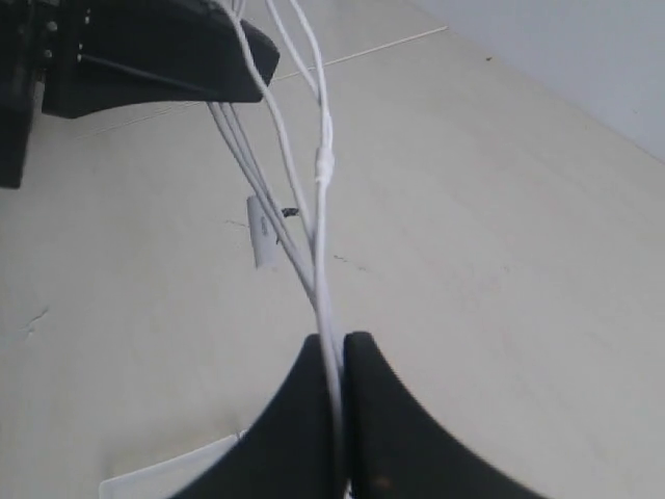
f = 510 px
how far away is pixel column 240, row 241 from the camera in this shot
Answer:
About 0.51 m from the camera.
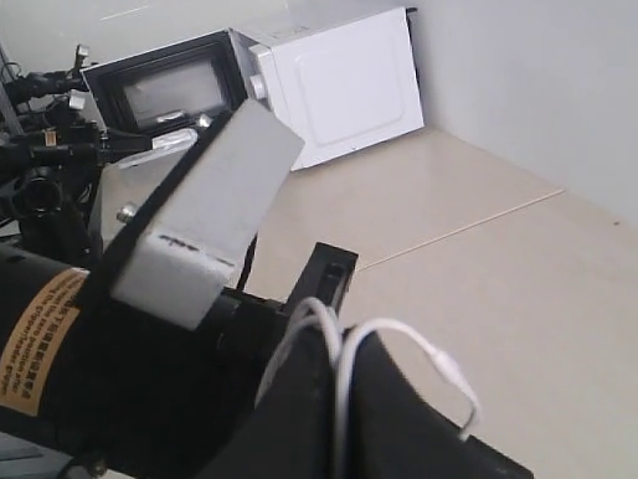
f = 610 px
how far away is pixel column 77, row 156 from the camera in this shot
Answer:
About 1.05 m from the camera.
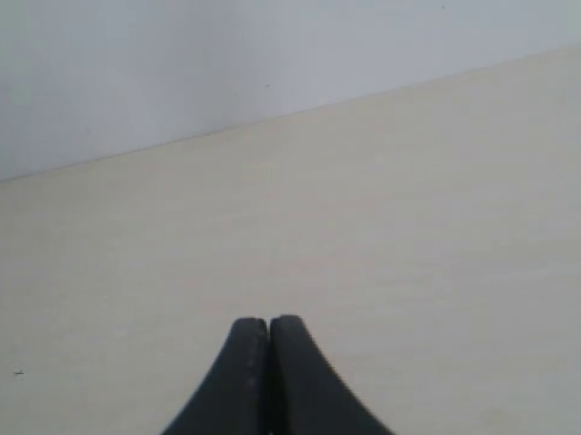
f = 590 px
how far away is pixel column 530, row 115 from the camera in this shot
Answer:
About 0.56 m from the camera.
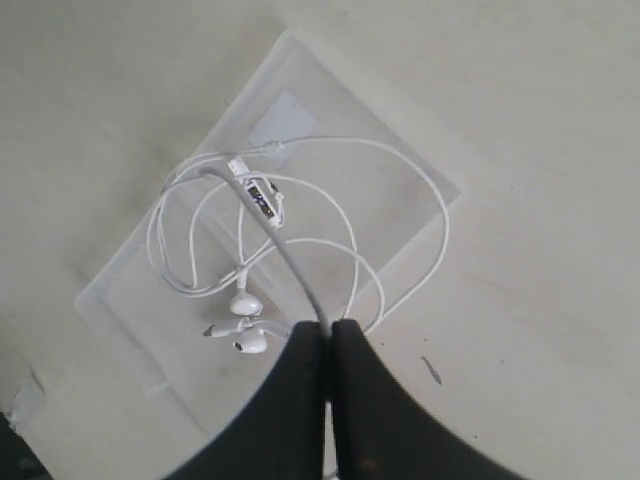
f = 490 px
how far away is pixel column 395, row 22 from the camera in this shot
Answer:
About 0.23 m from the camera.
